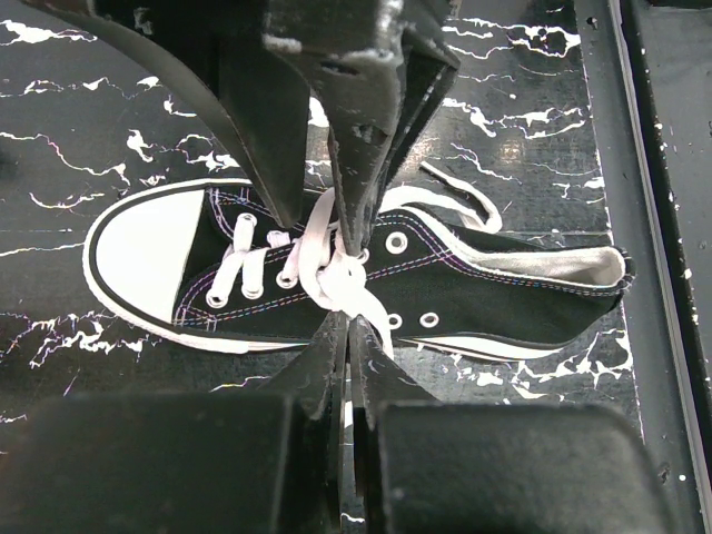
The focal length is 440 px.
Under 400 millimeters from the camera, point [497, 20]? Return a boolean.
true

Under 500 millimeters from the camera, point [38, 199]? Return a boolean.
true

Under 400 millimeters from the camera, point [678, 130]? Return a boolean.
true

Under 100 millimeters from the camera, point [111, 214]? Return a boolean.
false

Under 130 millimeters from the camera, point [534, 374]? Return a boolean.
false

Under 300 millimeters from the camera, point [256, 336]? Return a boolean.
true

